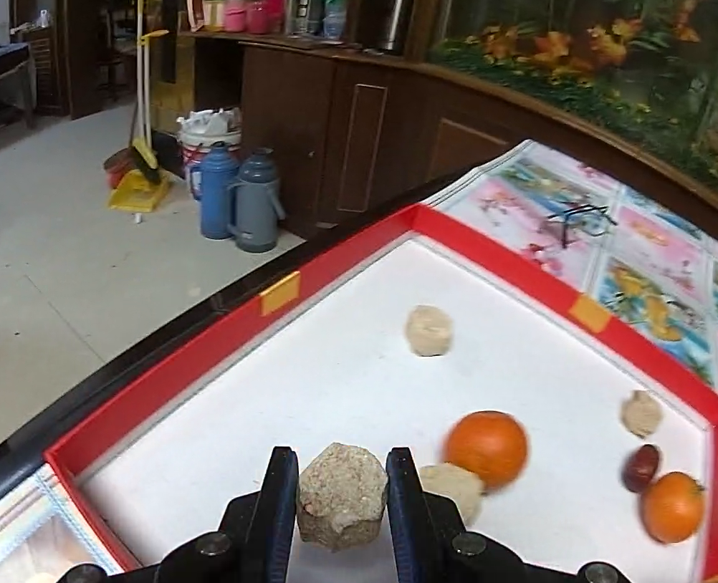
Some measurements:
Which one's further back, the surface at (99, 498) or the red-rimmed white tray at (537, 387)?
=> red-rimmed white tray at (537, 387)
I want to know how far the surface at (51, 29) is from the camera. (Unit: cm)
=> 226.3
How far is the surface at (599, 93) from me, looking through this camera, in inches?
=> 41.5
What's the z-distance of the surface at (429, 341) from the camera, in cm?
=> 21.0
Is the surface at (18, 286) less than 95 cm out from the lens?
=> no
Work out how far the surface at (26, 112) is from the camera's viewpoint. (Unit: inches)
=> 99.9
